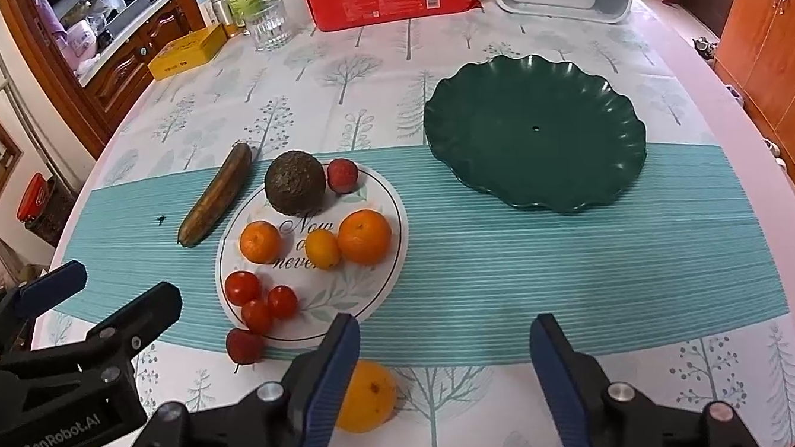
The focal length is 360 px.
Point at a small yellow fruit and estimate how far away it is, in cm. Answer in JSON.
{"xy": [323, 252], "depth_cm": 29.0}
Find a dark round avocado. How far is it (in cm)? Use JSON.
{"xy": [296, 175], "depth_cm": 30.1}
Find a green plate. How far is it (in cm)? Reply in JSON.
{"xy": [533, 132], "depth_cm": 37.1}
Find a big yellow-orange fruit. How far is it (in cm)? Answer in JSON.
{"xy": [369, 402], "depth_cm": 20.8}
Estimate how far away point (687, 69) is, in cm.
45.5
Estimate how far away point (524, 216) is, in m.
0.325
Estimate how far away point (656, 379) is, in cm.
23.4
